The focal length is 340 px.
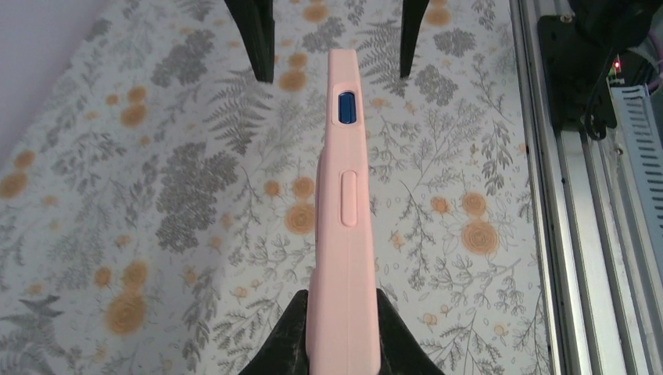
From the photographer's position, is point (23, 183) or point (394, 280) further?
point (23, 183)

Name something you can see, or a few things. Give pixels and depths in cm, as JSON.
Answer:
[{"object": "case", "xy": [344, 233], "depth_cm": 7.8}]

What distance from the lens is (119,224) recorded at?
418 millimetres

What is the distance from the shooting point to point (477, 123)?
0.439 meters

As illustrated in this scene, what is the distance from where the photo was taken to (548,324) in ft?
1.091

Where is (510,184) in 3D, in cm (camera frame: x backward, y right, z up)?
(-39.9, 21.1, 0.2)

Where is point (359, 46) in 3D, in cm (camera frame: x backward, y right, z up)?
(-51.4, 4.0, 21.3)

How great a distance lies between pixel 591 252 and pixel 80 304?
1.852ft

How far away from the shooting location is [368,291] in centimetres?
7.1

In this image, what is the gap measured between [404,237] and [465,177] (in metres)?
0.108

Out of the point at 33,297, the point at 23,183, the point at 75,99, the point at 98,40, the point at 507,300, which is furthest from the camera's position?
the point at 98,40

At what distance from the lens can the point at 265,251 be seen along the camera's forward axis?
1.272ft

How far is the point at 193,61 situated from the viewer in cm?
53.0

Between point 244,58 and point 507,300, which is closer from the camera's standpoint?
point 507,300

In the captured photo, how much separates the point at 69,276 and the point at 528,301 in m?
0.512

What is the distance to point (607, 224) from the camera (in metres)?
0.367

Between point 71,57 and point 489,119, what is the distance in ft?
2.168

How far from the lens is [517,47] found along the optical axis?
0.489m
